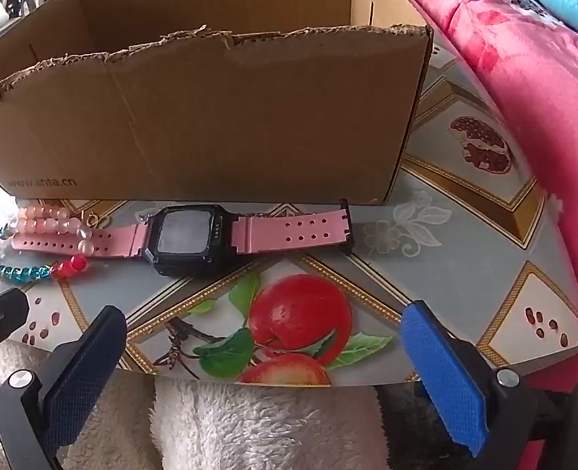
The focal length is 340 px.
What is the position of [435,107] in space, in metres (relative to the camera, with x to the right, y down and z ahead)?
(0.125, -0.104, 0.252)

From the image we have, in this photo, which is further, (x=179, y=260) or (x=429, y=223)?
(x=429, y=223)

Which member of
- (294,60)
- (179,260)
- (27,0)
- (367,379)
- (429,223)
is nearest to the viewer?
(294,60)

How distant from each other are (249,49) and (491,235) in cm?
17.4

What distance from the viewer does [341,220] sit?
0.18 meters

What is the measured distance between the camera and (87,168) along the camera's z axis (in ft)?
0.60

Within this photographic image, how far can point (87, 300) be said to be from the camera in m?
0.17

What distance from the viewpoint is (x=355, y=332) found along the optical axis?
162mm

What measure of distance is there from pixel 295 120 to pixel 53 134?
141 mm

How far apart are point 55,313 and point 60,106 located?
12.1 centimetres

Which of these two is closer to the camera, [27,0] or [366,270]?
[366,270]

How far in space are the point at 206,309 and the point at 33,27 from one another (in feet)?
0.97

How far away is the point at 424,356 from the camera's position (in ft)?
0.31

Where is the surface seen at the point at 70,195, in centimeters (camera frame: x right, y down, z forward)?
(-15.9, -2.7, 20.8)

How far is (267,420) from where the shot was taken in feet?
0.49

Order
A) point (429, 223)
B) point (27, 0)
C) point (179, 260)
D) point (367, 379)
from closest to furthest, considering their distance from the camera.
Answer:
1. point (367, 379)
2. point (179, 260)
3. point (429, 223)
4. point (27, 0)

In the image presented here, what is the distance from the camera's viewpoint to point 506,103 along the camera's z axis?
0.29 m

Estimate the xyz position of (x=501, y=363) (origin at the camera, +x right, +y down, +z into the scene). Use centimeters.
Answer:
(11.3, 6.9, 14.5)

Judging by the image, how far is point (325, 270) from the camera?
181mm

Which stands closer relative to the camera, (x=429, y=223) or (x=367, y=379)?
(x=367, y=379)

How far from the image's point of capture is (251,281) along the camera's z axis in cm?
17.9

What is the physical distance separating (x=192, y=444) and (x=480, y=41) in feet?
1.63

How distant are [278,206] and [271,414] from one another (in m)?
0.12
